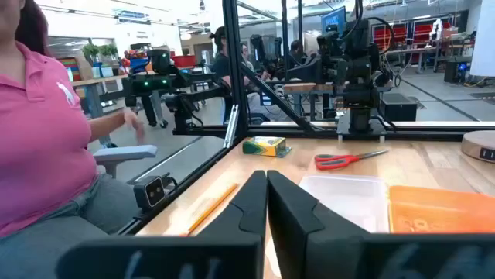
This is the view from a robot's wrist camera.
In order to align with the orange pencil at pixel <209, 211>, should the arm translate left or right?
Left, that's it.
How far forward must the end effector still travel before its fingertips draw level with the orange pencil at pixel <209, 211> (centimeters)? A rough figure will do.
26 centimeters more.
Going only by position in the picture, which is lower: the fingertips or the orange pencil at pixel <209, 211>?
The orange pencil at pixel <209, 211> is lower in the picture.
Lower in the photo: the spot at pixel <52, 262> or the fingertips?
The spot at pixel <52, 262> is lower in the photo.
